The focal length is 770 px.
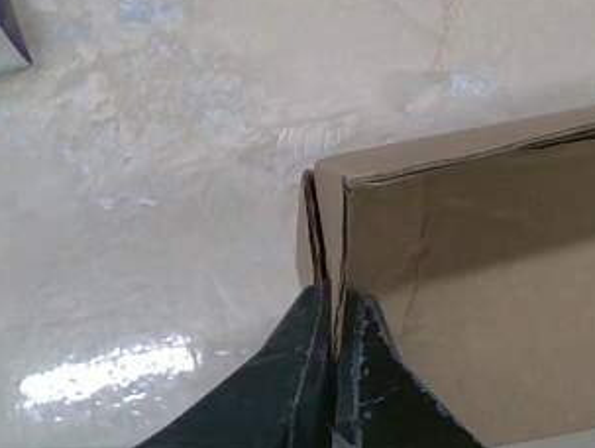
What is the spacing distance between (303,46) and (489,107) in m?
0.093

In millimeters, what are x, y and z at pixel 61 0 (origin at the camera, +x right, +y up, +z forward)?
(-111, 106, 370)

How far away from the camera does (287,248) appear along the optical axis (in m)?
0.340

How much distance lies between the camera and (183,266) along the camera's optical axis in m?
0.339

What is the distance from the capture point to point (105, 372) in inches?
12.99

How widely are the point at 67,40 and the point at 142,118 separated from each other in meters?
0.054

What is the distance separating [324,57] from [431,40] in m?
0.052

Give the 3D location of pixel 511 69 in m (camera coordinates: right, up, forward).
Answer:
(0.103, 0.074, 0.356)

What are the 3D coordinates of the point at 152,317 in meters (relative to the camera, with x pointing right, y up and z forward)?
(-0.060, -0.039, 0.334)

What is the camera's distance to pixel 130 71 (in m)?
0.361

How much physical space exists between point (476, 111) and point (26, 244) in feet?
0.686

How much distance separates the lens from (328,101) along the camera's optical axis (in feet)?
1.165

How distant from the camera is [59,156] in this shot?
35.2 centimetres

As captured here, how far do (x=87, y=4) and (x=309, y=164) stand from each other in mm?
132

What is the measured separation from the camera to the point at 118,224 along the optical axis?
0.344 meters

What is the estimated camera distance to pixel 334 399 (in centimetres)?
9.6

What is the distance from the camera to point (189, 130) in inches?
13.91

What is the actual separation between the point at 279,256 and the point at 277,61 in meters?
0.093
